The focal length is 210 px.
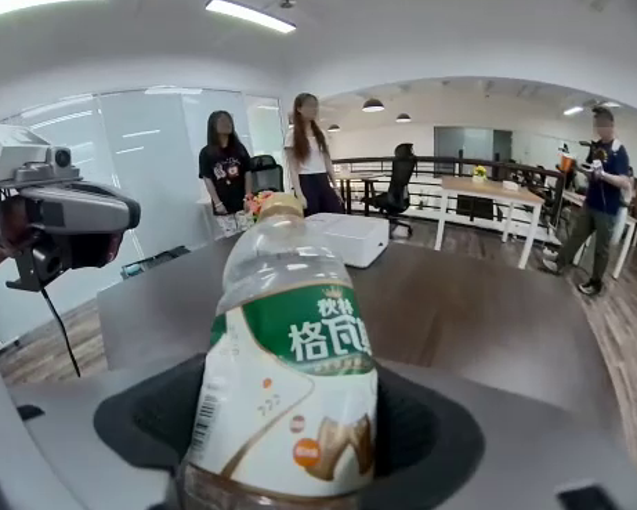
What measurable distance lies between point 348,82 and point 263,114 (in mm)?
1616

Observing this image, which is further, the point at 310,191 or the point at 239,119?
the point at 239,119

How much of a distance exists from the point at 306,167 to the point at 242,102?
100.02 inches

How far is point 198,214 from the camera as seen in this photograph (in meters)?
2.77

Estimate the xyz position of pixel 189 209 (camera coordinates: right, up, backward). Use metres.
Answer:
(-1.853, 0.681, -2.641)

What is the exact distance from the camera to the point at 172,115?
2.08 metres

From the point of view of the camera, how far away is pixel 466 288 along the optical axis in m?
0.41

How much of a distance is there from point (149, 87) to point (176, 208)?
171.3 cm

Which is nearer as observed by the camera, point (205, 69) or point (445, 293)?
point (445, 293)

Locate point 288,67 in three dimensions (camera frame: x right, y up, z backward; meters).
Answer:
(-0.457, 3.732, -3.291)

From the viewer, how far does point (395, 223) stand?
3.03 m

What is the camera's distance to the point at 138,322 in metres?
0.32

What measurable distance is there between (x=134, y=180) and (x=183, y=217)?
0.85m

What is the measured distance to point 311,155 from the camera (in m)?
1.61

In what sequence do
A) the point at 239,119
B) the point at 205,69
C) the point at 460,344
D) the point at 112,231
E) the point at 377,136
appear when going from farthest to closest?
the point at 377,136 > the point at 239,119 > the point at 205,69 > the point at 460,344 > the point at 112,231

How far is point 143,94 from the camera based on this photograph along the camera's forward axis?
1.68m

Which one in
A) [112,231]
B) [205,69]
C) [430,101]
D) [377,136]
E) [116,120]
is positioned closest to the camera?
[112,231]

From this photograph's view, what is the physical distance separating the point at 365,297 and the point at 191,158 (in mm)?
3170

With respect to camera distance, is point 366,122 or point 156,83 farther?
point 366,122

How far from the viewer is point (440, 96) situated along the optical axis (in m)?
4.82

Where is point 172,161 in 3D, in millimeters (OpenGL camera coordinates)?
(-1946, 1308, -2261)

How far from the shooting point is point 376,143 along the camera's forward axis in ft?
20.87

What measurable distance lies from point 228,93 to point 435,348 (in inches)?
155.99
